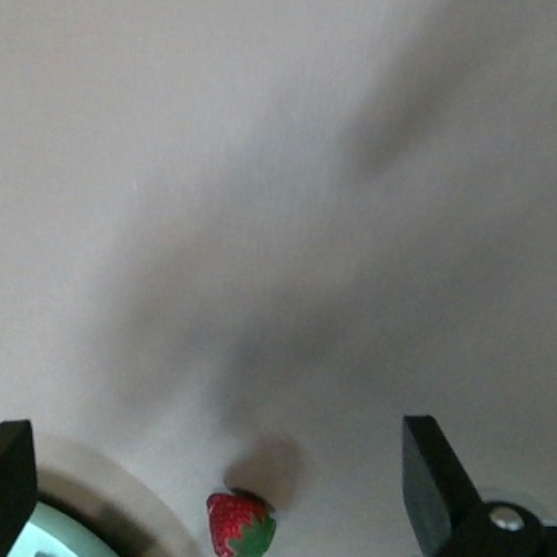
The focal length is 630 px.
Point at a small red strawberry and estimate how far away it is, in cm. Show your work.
Location: (241, 515)
Endpoints: (210, 533), (274, 525)
Size in pixels = sqrt((274 - 210)^2 + (533 - 525)^2) = 64 px
Actual size ≈ 3.2 cm
Distance = focal length * actual size / size in pixels = 630 * 3.2 / 64 = 31.5 cm
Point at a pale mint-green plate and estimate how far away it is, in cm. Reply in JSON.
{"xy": [57, 540], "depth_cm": 35.3}
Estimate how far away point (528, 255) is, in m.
0.209
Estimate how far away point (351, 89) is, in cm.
21.2
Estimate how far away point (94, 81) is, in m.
0.254
